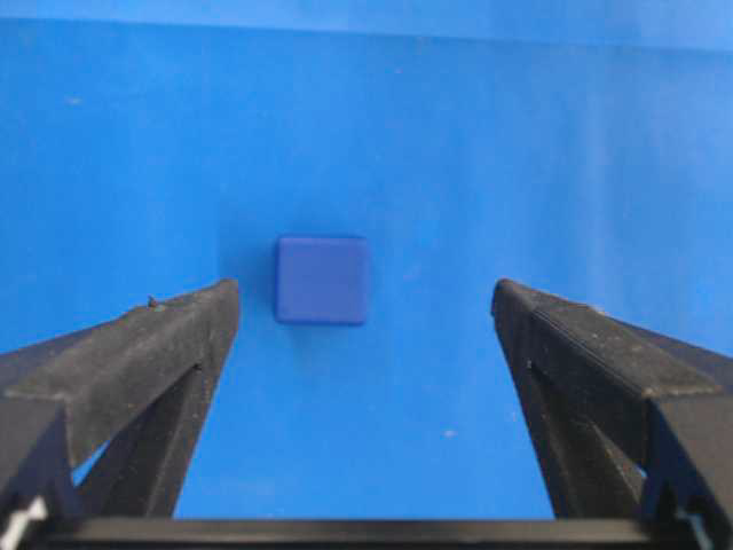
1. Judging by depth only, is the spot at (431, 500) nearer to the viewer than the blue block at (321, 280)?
no
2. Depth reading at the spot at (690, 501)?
8.6 centimeters
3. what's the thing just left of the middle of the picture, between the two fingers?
a blue square block
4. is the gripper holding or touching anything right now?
no, nothing
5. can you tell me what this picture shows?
a gripper's two dark fingers are open over a bright blue surface with a single darker blue square block on it.
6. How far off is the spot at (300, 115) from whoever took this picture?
34.1 centimeters
